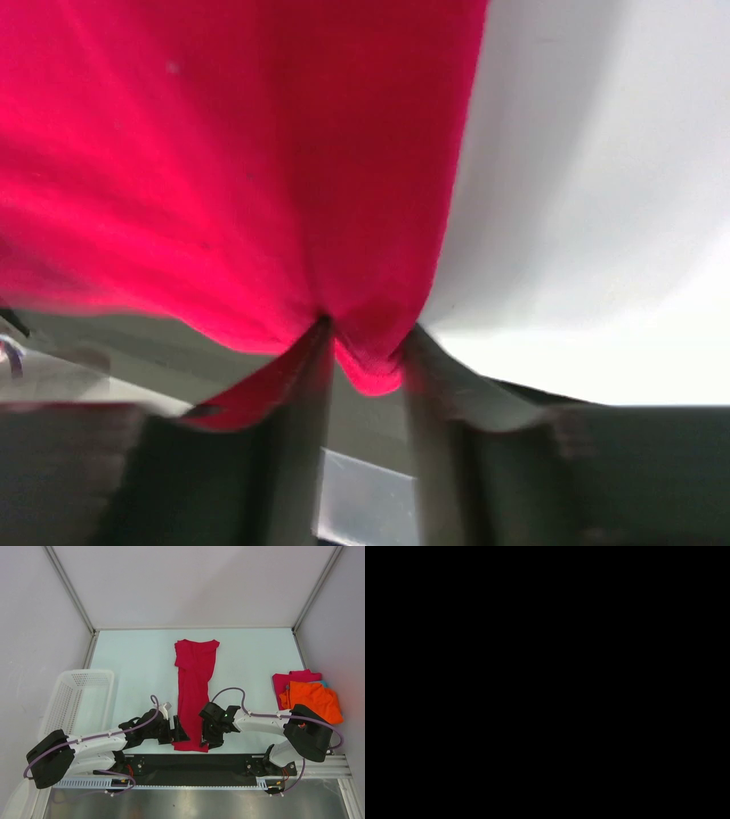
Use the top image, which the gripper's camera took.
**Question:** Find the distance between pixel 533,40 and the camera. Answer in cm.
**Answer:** 8.0 cm.

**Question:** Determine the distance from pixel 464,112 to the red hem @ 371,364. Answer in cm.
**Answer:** 8.8 cm.

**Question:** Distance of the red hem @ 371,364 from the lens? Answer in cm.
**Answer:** 14.9 cm.

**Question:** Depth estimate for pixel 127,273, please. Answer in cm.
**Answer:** 16.3 cm.

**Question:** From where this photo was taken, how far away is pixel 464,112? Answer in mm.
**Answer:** 91 mm.

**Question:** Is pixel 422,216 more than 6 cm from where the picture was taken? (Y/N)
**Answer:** Y.

